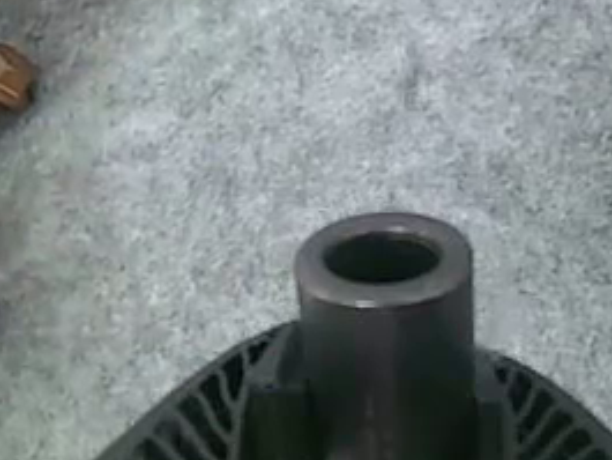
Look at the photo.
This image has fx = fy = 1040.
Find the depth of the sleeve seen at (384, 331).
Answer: Roughly 4.4 in.
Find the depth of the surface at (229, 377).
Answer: Roughly 4.9 in.
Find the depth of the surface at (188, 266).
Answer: Roughly 10.5 in.
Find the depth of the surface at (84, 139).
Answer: Roughly 11.5 in.
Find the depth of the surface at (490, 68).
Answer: Roughly 9.5 in.
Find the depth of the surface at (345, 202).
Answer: Roughly 9.8 in.
